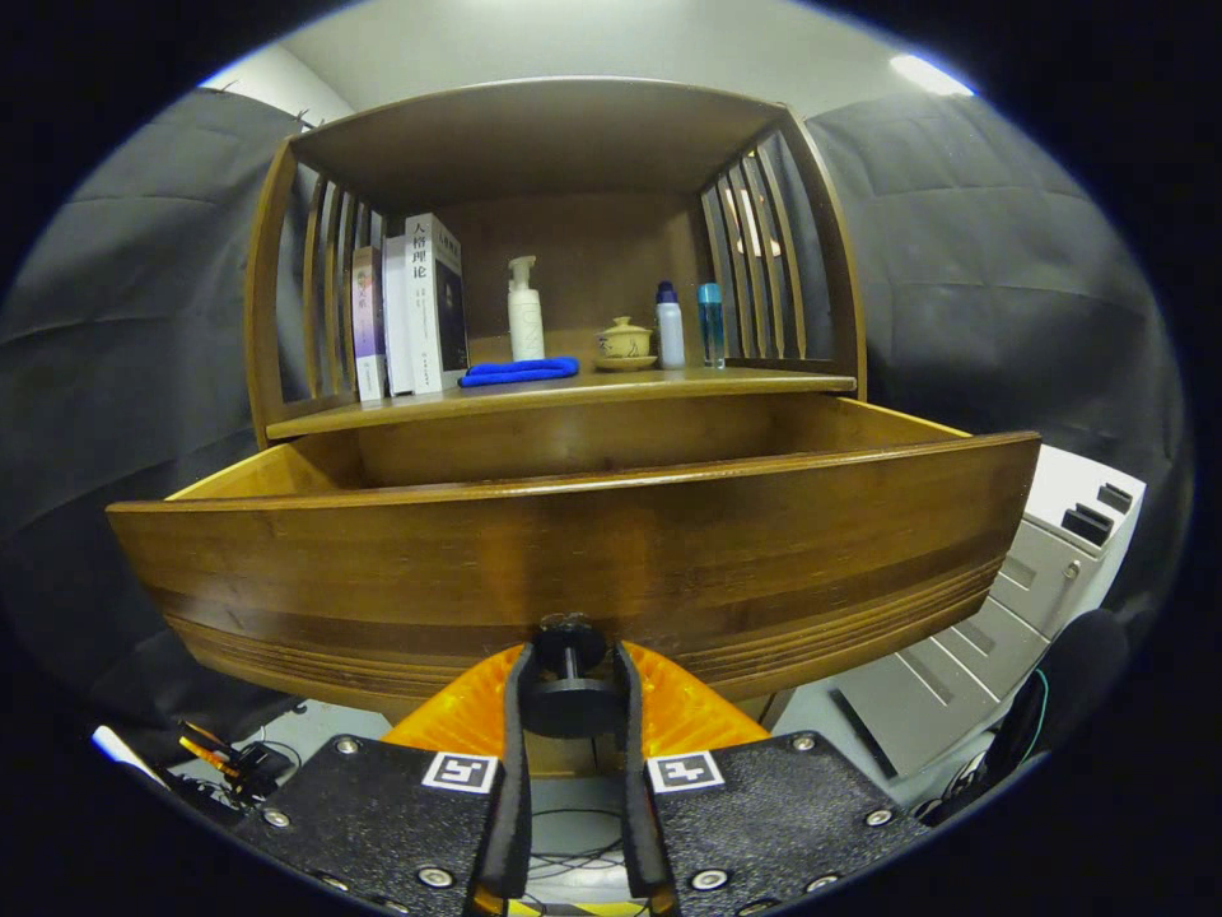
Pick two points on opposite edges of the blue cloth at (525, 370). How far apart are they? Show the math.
True span ≈ 14.0 cm
Opposite edges: (462, 377), (578, 365)
Span in the image = √((578 - 462)² + (377 - 365)²) = 117 px
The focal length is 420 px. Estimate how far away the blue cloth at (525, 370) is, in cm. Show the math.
Distance = focal length × true span / span in the image = 420 × 14.0 / 117 = 50.3 cm
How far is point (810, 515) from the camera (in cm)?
13.1
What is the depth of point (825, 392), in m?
0.311
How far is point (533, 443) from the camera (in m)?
0.406
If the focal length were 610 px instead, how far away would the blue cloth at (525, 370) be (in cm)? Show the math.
Distance = focal length × true span / span in the image = 610 × 14.0 / 117 = 73.0 cm
